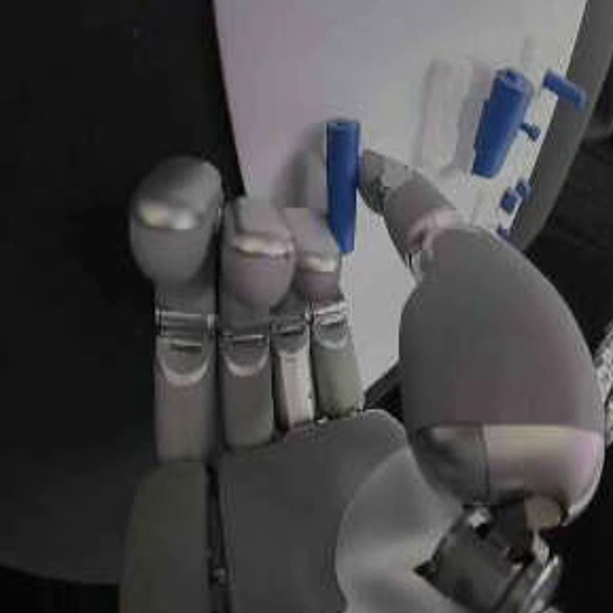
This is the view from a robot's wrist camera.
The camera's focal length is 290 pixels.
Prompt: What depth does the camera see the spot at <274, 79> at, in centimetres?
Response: 9.5 cm

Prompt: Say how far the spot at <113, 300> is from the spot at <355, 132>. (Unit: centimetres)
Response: 12.8 cm

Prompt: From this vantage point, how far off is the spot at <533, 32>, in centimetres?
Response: 13.0 cm

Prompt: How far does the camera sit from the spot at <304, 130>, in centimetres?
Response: 11.5 cm

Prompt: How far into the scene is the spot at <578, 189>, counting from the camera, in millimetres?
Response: 1111 mm

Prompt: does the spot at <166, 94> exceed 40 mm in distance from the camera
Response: yep

